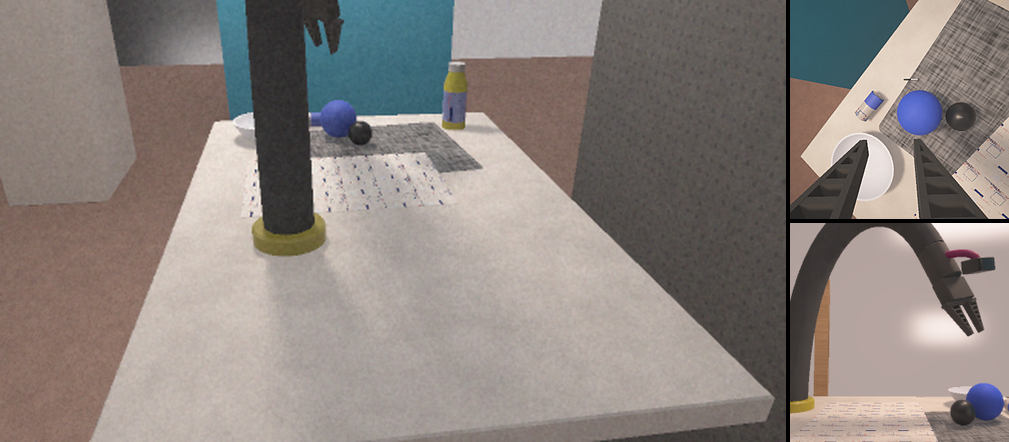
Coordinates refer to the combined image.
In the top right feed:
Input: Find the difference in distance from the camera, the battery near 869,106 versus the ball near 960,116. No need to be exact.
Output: about 2in
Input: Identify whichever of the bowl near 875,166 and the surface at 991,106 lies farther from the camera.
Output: the bowl near 875,166
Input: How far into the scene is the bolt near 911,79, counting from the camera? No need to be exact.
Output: about 10in
